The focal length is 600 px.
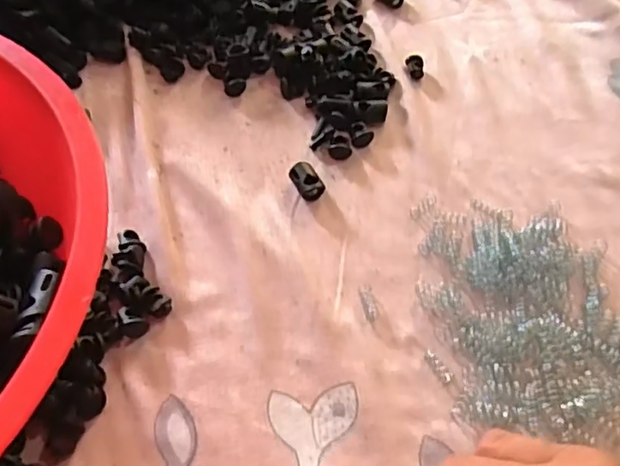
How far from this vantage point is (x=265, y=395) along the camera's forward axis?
0.26 m

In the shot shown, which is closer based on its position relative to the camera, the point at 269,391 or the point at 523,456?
the point at 523,456

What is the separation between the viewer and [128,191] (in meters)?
0.32

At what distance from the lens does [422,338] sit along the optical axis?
0.27 metres

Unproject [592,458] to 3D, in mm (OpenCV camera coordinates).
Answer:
(86, 69, 184)

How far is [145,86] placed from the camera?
13.98 inches

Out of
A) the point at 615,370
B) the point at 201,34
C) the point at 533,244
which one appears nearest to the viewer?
the point at 615,370

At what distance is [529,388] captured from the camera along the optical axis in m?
0.26

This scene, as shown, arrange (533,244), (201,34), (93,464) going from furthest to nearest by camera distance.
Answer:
1. (201,34)
2. (533,244)
3. (93,464)

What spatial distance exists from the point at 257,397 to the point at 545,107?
0.807 feet

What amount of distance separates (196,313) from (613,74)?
0.996 feet

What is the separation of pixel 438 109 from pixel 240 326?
182 millimetres

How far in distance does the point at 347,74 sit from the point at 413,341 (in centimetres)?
16.9

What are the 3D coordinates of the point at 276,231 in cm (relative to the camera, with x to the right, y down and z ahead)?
(-1.7, -0.1, 30.2)

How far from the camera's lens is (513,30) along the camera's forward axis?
40.7 centimetres

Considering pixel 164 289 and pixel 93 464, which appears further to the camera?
pixel 164 289

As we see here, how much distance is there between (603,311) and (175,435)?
0.20 m

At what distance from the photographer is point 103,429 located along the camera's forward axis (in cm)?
24.5

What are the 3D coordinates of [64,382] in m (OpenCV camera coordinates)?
(-0.100, 0.061, 0.244)

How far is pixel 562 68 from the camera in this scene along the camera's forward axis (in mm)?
388

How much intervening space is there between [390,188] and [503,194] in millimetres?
61

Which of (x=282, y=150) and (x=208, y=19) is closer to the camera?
(x=282, y=150)

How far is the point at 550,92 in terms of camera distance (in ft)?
1.23
